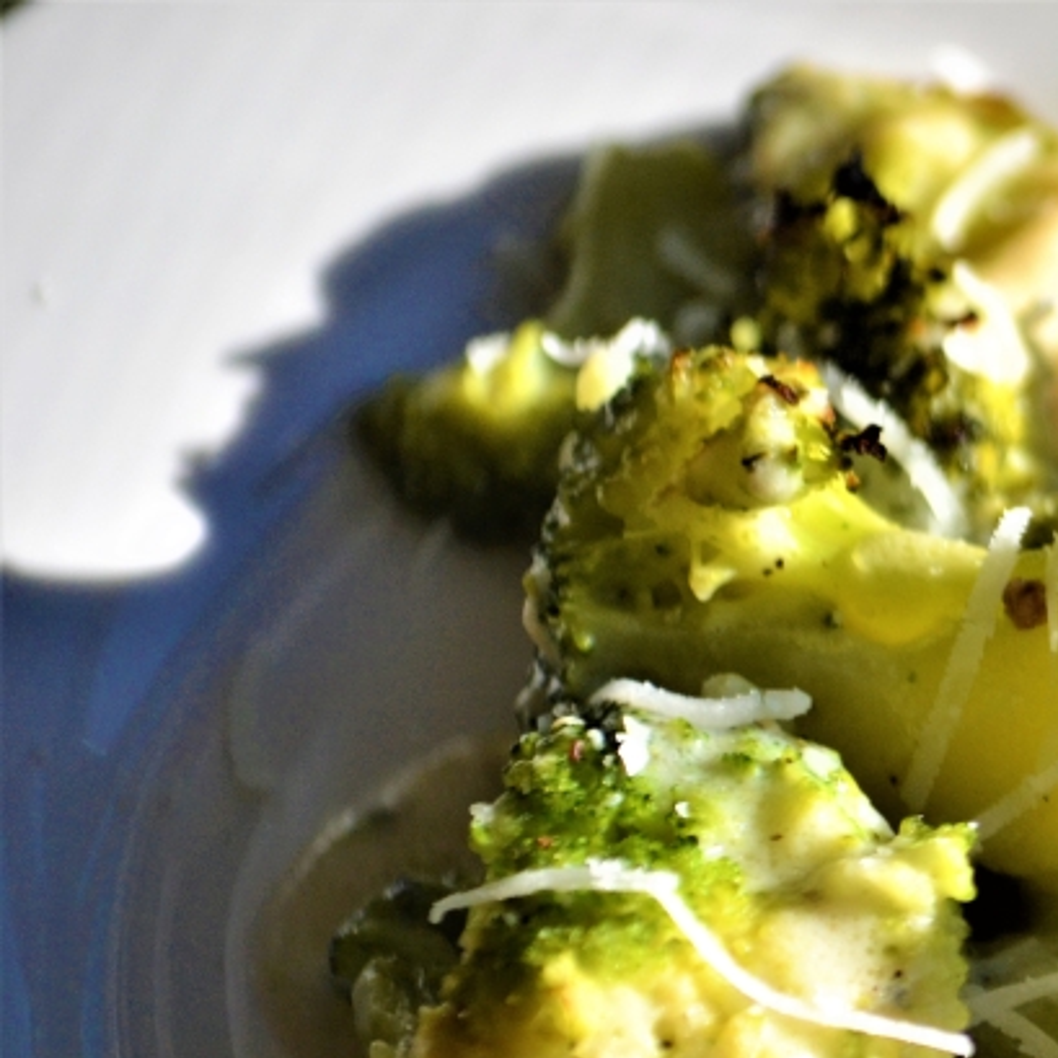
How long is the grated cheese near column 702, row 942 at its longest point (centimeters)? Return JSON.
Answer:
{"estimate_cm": 3.4}
